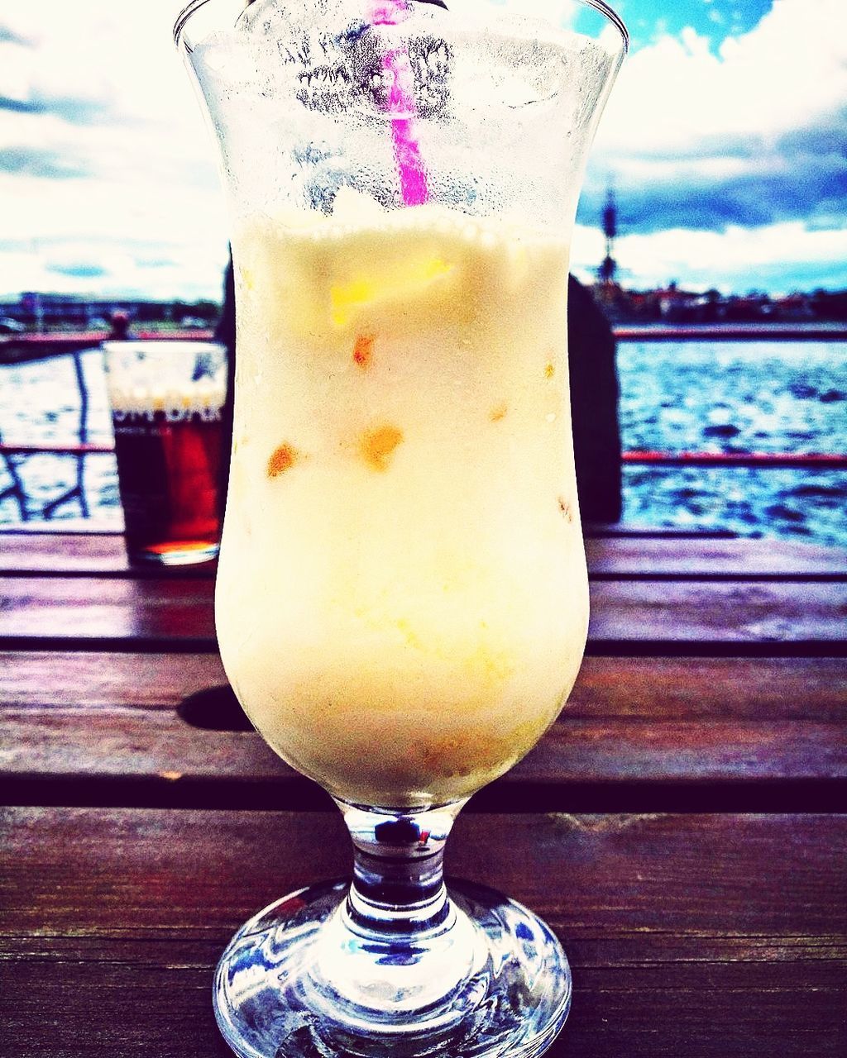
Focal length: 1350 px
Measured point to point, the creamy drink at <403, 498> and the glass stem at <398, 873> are 7.9 centimeters apart.
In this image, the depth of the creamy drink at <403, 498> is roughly 26.8 centimeters.
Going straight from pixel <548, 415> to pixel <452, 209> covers 4.8 centimeters.
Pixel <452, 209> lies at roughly 26.6 centimeters from the camera.
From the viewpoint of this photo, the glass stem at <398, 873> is 28.1 centimeters away.
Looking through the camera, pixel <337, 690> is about 26.8 centimeters away.
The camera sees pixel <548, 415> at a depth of 28.4 centimeters.
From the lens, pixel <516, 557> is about 27.4 centimeters away.
